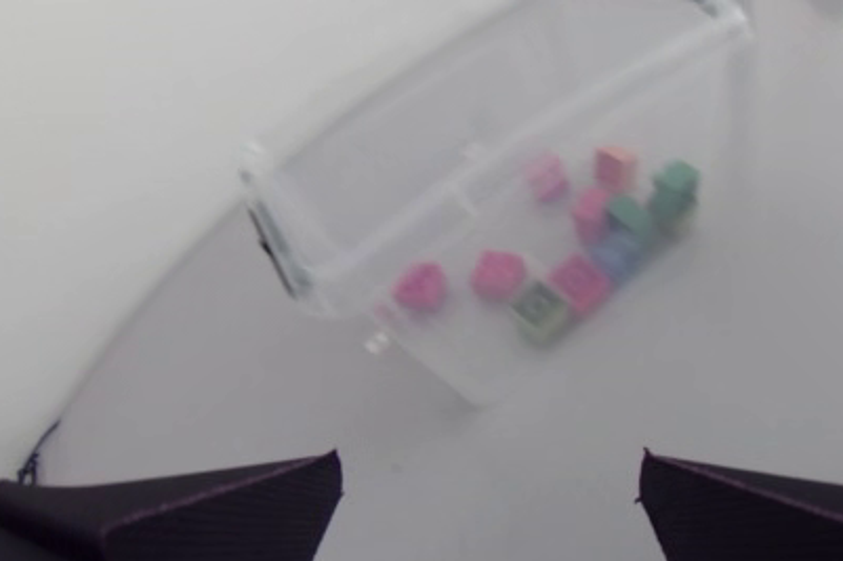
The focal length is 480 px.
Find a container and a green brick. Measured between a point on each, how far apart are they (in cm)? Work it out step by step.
Container: at (572, 97), depth ≈ 17.5 cm
Green brick: at (543, 316), depth ≈ 30.4 cm
Gap in the image plane ≈ 8.3 cm
Depth gap = 30.4 - 17.5 = 12.9 cm
Straight-line distance = √(gap in the image plane² + depth gap²) = √(8.3² + 12.9²) = 15.3 cm
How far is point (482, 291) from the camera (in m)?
0.239
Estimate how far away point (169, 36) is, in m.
0.387
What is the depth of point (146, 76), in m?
0.397
